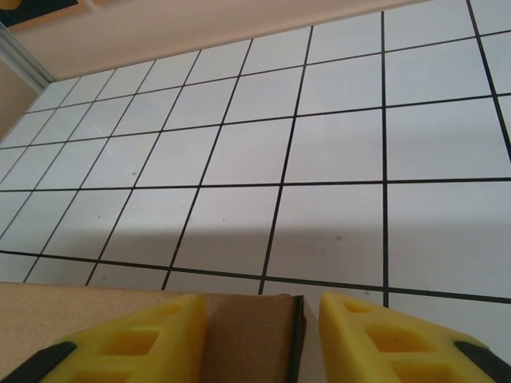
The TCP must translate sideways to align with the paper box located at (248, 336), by 0.4 cm to the left.
